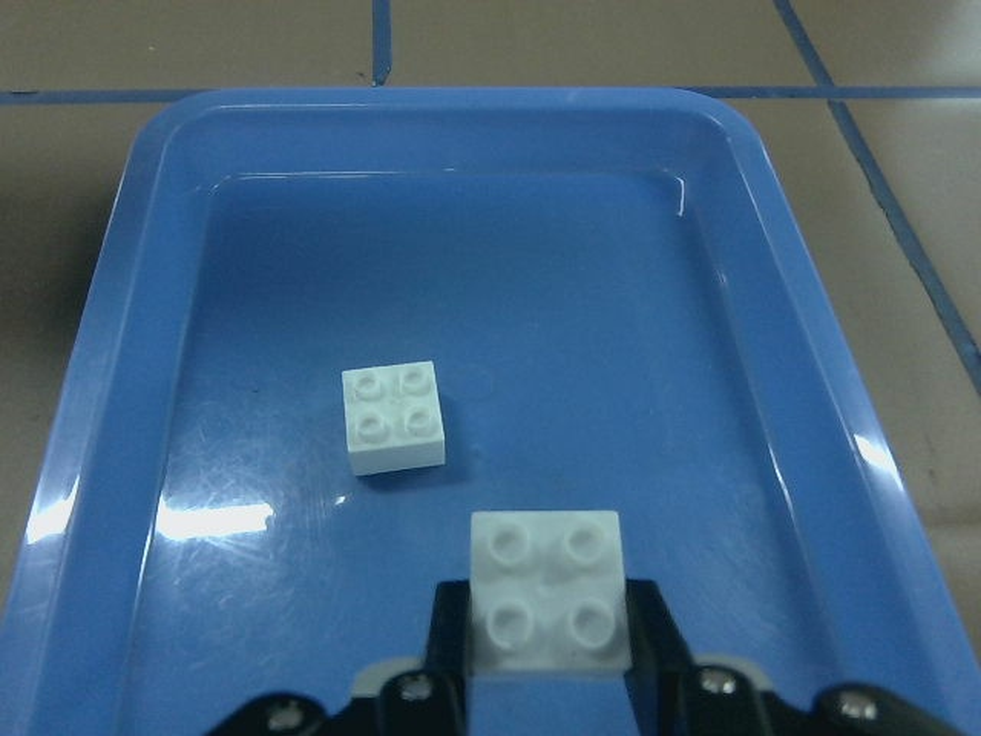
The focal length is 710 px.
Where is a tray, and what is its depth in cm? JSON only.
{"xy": [590, 253], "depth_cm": 31.0}
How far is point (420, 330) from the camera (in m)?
0.283
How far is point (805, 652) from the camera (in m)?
0.223
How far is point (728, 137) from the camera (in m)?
0.312
